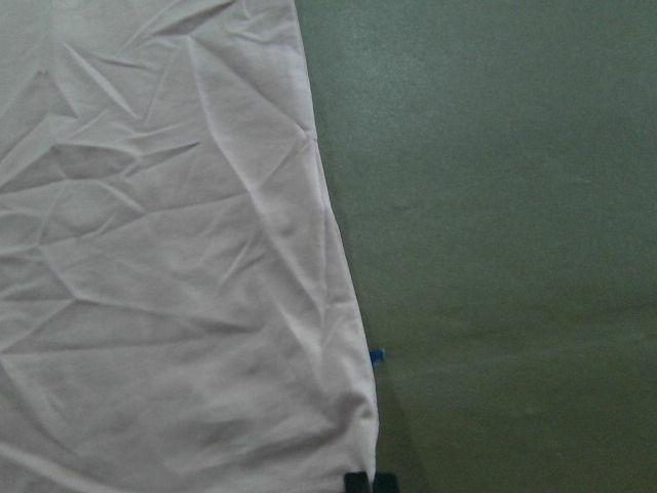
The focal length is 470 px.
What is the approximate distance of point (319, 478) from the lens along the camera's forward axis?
0.517ft

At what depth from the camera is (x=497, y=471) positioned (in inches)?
6.18

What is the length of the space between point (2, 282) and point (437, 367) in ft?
0.548

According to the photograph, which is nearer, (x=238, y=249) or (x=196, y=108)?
(x=238, y=249)

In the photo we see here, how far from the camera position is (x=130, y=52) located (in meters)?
0.213

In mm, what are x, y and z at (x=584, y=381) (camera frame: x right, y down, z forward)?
(89, 47, 165)

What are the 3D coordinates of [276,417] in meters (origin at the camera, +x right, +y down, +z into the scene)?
(-0.018, 0.059, 0.164)

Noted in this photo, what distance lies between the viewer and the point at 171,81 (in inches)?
8.19

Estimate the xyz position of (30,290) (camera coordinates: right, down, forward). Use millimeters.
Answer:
(-114, 17, 181)

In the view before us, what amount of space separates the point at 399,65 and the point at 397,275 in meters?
0.095

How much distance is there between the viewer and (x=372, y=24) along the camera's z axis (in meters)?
0.215

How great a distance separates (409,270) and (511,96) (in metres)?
0.090

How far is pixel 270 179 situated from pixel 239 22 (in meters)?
0.081

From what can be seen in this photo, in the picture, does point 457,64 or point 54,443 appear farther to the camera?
point 457,64

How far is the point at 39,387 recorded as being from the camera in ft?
0.558

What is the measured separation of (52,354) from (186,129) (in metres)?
0.101

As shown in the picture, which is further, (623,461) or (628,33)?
(628,33)

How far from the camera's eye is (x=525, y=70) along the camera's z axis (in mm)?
205

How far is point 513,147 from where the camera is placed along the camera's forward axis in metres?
0.194

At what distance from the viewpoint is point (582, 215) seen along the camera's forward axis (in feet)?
0.603

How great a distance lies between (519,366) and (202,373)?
0.112 m
